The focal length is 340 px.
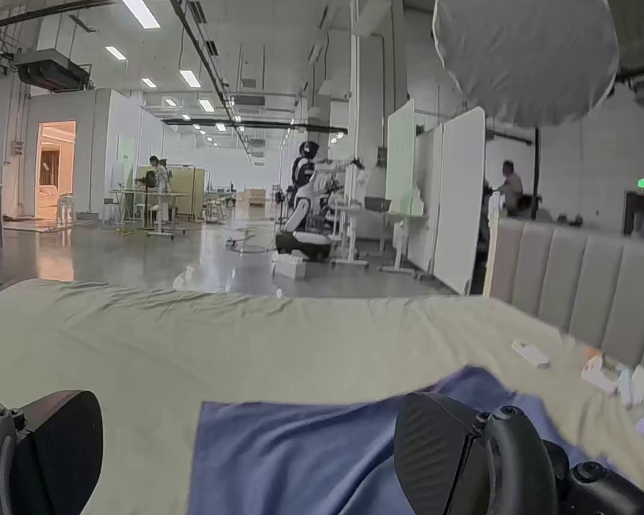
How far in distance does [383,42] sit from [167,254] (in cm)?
558.0

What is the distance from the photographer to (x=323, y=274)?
149.85 inches

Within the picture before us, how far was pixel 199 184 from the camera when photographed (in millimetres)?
6927

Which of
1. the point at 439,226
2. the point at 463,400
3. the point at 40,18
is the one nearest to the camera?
the point at 463,400

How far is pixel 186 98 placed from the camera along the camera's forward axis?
7043mm

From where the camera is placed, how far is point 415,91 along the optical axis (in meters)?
6.364

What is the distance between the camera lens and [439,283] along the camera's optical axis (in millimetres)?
3817

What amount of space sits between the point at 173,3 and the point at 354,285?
454.4 cm

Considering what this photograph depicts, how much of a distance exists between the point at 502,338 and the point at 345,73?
292.04 inches

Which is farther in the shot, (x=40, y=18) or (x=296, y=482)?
(x=40, y=18)

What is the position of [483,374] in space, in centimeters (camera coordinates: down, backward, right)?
(25.9, -70.1, 36.8)

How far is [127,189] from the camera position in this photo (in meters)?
5.897

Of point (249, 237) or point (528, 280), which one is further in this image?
point (249, 237)

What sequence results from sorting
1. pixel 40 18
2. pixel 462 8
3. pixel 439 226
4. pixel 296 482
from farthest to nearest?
pixel 40 18, pixel 439 226, pixel 462 8, pixel 296 482

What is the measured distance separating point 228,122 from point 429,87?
4.480 metres

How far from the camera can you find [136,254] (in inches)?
153.63

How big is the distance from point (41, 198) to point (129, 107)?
2.904 meters

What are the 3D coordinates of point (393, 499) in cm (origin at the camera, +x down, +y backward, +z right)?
(32.4, -39.2, 11.2)

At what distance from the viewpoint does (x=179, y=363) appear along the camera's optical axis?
2.226ft

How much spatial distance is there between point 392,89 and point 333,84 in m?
1.739

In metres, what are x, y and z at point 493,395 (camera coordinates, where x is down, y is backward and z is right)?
(0.291, -0.653, 0.376)

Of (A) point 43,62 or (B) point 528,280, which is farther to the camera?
(A) point 43,62

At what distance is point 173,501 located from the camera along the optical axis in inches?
13.01
